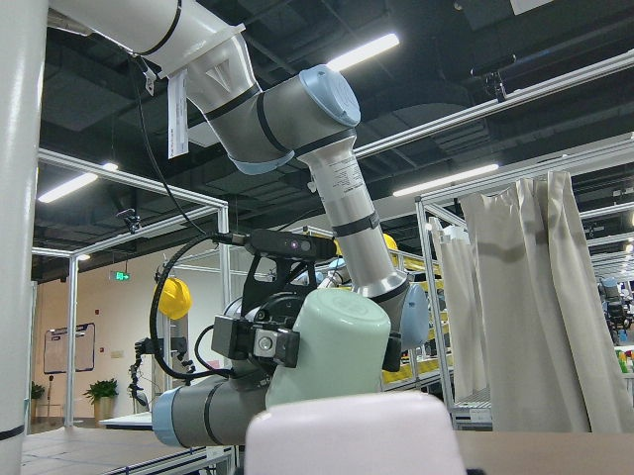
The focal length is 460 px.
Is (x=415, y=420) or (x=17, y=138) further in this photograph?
(x=17, y=138)

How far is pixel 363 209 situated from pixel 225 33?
0.366 m

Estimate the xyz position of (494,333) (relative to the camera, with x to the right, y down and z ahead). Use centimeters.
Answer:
(70.4, 39.1, 182.7)

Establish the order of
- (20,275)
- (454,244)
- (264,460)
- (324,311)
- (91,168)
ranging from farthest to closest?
(454,244) > (91,168) > (20,275) > (324,311) > (264,460)

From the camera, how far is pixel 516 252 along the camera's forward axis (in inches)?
71.89

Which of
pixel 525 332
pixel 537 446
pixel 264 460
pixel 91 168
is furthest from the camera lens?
pixel 525 332

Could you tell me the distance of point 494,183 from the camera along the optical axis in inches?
75.21

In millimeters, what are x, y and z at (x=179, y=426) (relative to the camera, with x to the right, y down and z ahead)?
(-168, 232, 557)

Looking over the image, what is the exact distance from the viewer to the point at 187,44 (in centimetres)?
71.9

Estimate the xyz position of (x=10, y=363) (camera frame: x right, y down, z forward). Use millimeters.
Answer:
(-287, 119, 426)

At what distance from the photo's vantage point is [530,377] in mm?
1715

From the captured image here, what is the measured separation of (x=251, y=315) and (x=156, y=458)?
4.117 feet

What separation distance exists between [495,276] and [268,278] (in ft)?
5.276

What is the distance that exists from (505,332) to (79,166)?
1.643 meters

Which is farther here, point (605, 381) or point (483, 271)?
point (483, 271)

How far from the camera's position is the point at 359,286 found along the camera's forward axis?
2.584ft

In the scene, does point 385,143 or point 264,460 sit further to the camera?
point 385,143

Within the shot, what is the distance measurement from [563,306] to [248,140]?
1371 mm

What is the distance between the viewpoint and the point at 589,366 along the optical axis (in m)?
1.561

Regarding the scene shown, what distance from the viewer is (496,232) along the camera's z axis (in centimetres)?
188.7

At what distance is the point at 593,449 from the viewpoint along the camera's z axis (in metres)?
0.960

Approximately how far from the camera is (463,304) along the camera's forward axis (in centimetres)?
225.7

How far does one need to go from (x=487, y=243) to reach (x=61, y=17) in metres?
1.686
